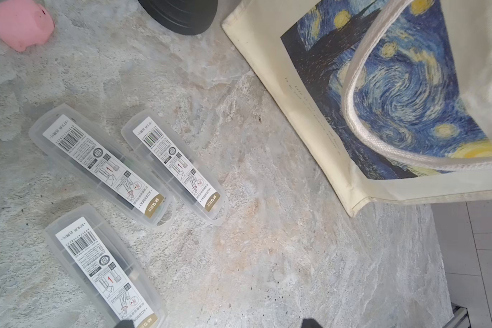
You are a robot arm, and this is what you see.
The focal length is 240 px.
Input: Suppose the picture is rotated 270 degrees clockwise. Is the pink toy then in the bottom or top half?
Output: bottom
Input: If you read the photo like a line of Hebrew text, does the pink toy come before or after the middle?
Output: after
